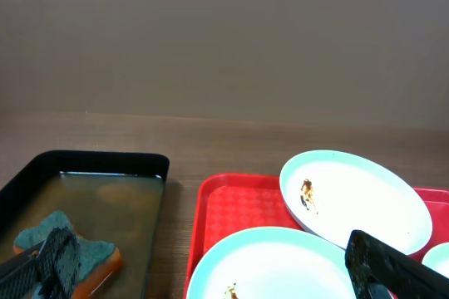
Which way should you move, and how far in each direction, so you point directly at the sponge?
A. right: 10.2cm and up: 12.5cm
B. right: 10.2cm and down: 12.5cm
C. left: 10.2cm and up: 12.5cm
D. left: 10.2cm and down: 12.5cm
=> D.
Where's the red tray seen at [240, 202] relative to the claw, left or right?
A. right
B. left
=> A.
Robot self-check: advance 50cm in gripper direction; still short of the red tray?
A. Yes
B. No
=> B.
After going 20cm forward, am I still short of the sponge?
A. Yes
B. No
=> B.
